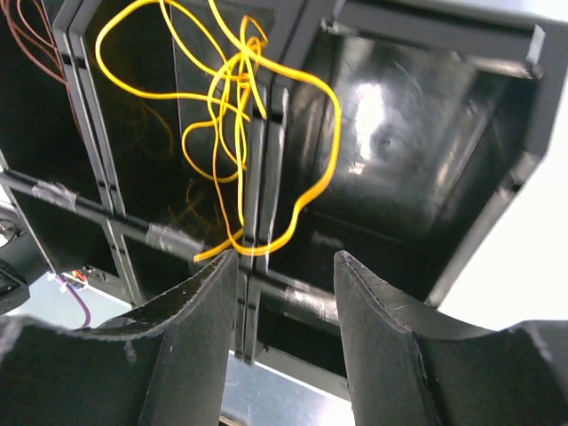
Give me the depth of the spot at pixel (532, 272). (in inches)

Close to 10.3in.

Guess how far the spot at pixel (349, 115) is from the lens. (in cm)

Depth: 23.7cm.

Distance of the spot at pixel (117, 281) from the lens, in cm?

It's 50.5cm away.

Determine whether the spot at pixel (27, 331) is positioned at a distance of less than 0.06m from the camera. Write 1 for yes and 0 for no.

1

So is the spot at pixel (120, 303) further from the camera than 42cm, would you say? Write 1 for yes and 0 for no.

1

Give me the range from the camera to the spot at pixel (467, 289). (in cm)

Depth: 29.2cm.

